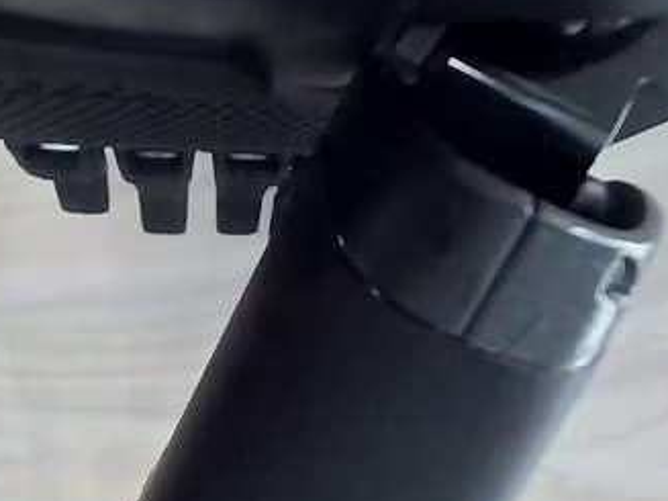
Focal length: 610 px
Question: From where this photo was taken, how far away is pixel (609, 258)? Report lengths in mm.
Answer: Around 57 mm.

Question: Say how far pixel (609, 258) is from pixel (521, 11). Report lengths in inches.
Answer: That's roughly 0.9 in.

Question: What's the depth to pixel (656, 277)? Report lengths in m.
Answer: It's 0.240 m away.

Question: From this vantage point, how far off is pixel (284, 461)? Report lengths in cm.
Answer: That's 5.4 cm.

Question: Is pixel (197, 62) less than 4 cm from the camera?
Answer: no

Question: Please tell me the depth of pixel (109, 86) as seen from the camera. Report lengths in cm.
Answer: 6.8 cm.

